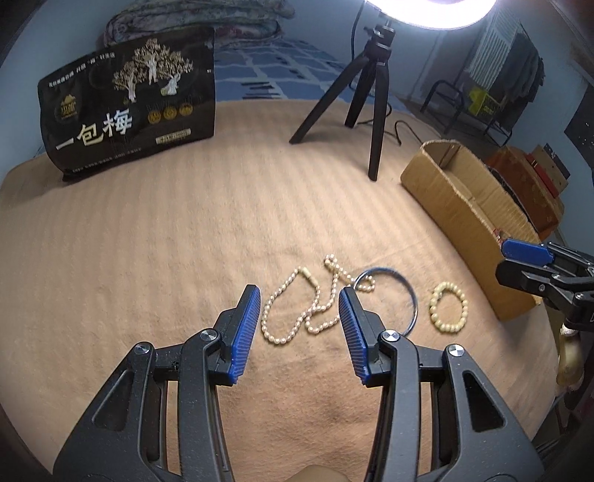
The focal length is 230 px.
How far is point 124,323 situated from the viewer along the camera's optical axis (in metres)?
0.131

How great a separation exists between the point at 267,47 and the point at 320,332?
1.028 metres

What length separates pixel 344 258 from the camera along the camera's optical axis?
0.671ft

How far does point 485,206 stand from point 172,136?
494mm

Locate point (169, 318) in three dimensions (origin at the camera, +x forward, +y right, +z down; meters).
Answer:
(0.144, -0.096, 0.064)

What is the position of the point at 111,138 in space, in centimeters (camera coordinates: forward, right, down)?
(18.3, -21.7, -11.2)

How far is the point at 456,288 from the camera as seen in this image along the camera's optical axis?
203mm

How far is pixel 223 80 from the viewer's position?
0.430 m

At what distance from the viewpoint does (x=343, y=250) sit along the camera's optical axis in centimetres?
20.9

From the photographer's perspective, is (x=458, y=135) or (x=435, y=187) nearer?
(x=435, y=187)

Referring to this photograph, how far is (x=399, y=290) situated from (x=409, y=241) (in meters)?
0.065

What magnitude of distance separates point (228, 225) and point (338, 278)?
4.27 inches

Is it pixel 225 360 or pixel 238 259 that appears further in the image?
pixel 238 259

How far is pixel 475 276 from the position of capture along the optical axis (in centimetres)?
21.9

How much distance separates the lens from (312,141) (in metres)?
0.305

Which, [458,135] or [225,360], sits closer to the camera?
[225,360]

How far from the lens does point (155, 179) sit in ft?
0.702
